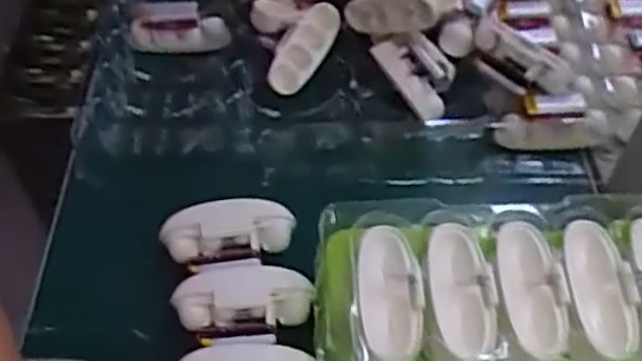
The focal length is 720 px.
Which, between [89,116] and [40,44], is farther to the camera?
[40,44]

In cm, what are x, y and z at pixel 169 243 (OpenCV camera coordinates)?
(-7.5, 3.2, 35.7)

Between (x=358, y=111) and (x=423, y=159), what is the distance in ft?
0.168

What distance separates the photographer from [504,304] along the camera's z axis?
0.992ft

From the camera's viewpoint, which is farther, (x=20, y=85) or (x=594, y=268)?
(x=20, y=85)

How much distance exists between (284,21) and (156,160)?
0.376 ft

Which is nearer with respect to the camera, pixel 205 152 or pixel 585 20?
pixel 205 152

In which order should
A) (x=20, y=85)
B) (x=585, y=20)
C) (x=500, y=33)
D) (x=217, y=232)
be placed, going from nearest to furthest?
(x=217, y=232), (x=500, y=33), (x=585, y=20), (x=20, y=85)

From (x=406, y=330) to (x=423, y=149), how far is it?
0.124 meters

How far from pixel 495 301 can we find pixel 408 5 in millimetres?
193

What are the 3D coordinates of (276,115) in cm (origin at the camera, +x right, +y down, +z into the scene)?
(-2.6, -3.8, 42.6)

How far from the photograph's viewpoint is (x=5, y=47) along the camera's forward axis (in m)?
1.307

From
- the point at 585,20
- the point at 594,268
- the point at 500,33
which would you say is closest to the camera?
the point at 594,268

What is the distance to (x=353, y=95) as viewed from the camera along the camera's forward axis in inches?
16.55

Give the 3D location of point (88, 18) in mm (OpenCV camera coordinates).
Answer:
(-436, -302, 1376)

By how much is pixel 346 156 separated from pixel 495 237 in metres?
0.110

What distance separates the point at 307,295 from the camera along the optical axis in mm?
331

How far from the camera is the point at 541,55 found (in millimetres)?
408

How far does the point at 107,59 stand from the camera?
43.4cm

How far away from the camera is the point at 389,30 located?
0.442m

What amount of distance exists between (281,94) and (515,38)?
0.455ft

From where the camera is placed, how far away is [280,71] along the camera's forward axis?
1.436 ft

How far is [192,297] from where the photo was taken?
1.082ft
